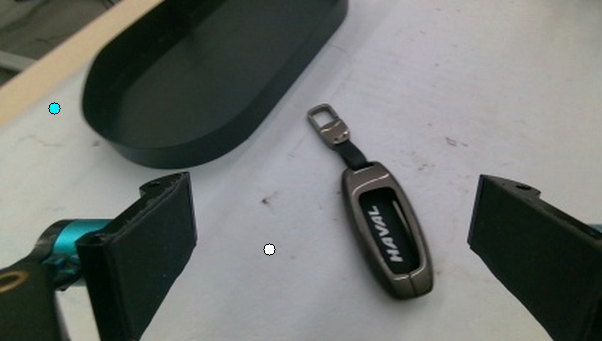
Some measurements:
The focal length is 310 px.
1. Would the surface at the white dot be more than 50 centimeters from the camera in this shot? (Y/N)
N.
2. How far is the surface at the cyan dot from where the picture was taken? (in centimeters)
27.6 centimeters.
